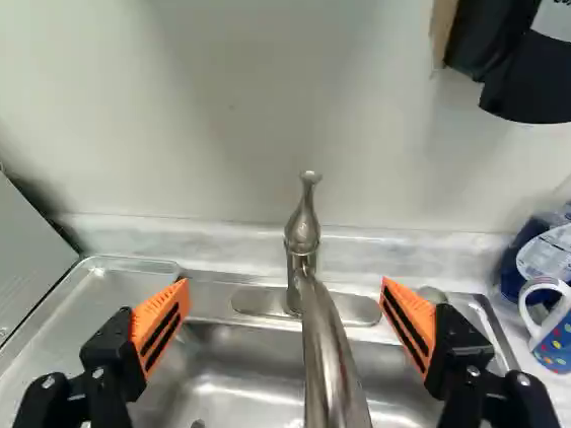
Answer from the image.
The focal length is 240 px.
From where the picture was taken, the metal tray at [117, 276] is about 19.6 inches away.
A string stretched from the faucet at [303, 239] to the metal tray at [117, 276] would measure 17.1 inches.
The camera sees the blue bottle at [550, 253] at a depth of 12.1 inches.
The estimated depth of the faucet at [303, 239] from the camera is 12.0 inches.
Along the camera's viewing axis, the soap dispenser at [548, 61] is 6.9 inches out.
